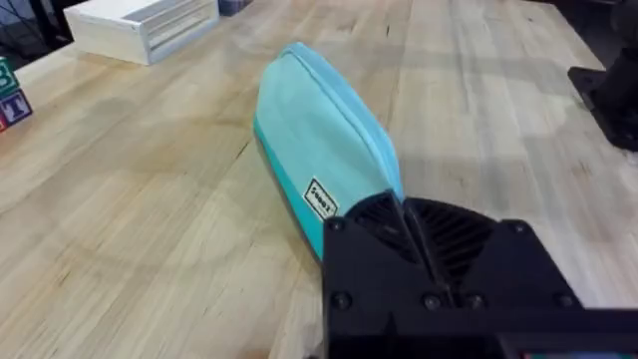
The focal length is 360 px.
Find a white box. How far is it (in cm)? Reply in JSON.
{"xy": [132, 30], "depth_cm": 47.9}
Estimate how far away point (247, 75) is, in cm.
52.4
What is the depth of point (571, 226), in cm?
32.5
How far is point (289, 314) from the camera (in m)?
0.233
